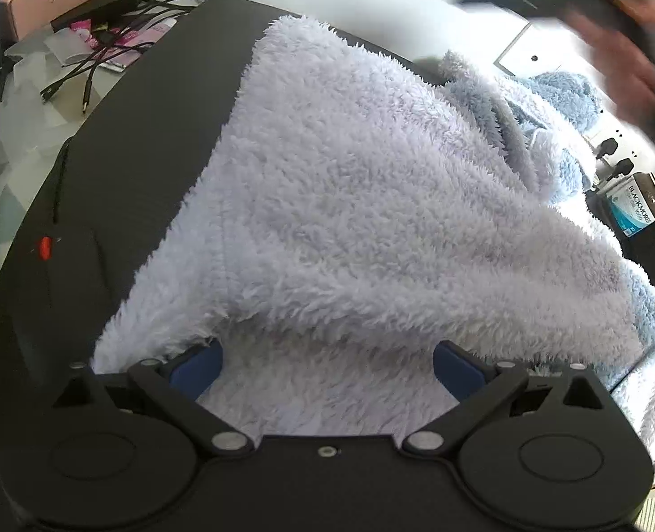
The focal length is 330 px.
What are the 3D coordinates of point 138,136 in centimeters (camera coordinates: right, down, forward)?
(-12.4, -8.4, 18.2)

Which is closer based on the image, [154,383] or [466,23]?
[154,383]

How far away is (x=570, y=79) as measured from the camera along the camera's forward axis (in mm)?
336

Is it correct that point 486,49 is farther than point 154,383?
Yes

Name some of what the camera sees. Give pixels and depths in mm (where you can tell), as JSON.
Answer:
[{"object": "black mat", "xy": [147, 151], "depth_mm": 180}, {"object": "pale lilac fleece garment", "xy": [349, 196]}]

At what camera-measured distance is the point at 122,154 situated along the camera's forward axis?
0.565 ft

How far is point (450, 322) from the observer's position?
13.4 cm

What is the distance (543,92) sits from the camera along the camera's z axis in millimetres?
363

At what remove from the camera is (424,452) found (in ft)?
0.184

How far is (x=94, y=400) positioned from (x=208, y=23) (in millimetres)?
356

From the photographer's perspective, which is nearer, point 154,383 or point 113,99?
point 154,383

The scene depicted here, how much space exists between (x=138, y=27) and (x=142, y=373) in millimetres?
384

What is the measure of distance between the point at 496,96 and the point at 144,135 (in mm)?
319

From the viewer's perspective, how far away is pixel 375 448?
58 mm

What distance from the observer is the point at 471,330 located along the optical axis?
5.30 inches

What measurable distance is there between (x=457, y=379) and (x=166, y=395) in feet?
0.309

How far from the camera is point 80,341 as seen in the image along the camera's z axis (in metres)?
0.123

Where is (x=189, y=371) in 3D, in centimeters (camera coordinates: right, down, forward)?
(-4.5, 3.4, 9.9)
